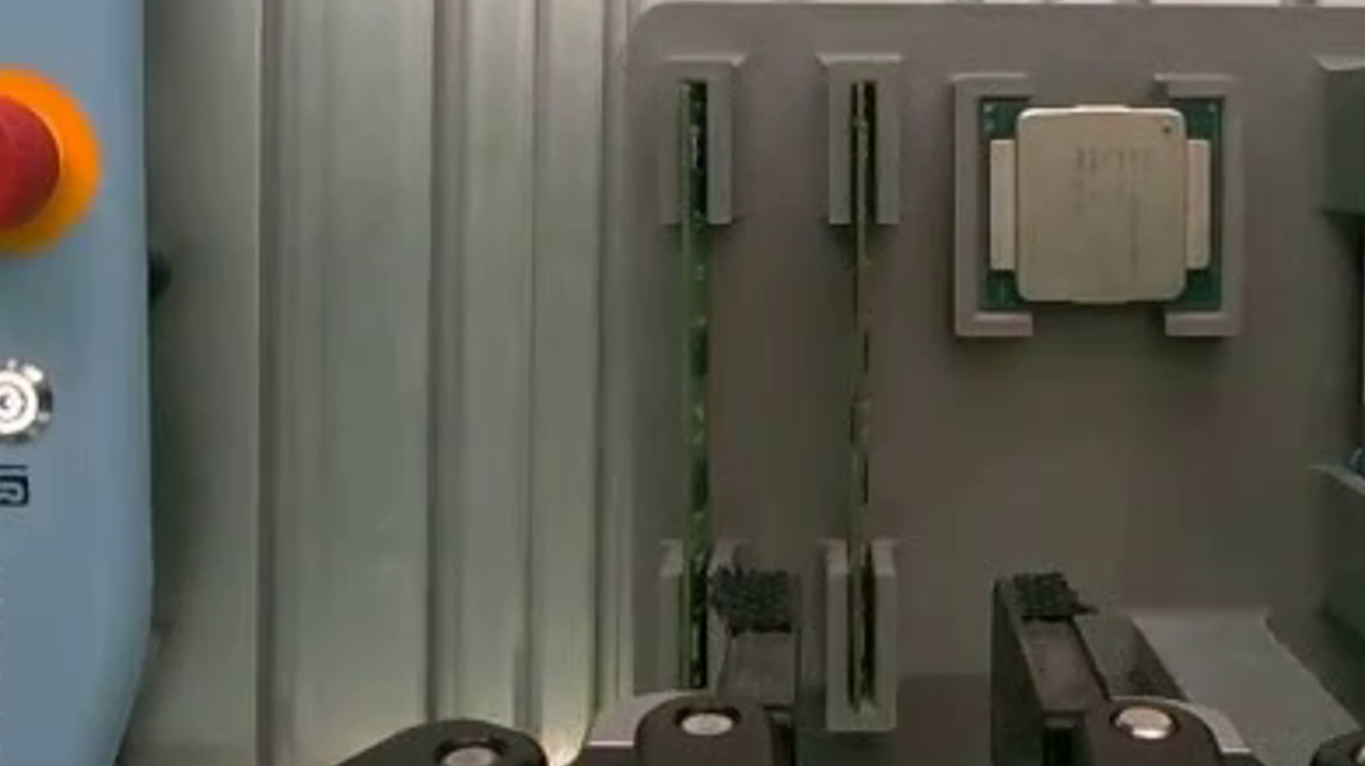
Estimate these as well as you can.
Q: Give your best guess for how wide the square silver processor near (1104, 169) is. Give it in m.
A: Around 0.039 meters.
